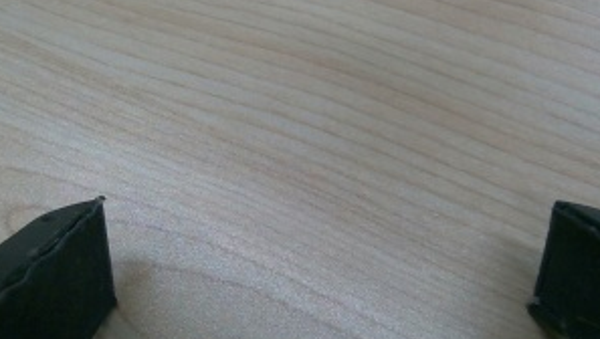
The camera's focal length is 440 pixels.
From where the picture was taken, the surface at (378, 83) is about 12.3 centimeters away.
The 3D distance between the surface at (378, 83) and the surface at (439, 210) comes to 4.0 centimeters.
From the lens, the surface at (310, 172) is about 10.9 centimeters away.
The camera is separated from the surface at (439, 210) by 10.5 centimeters.
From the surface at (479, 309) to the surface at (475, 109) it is 5.3 centimeters.
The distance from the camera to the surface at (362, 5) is 13.7 centimeters.
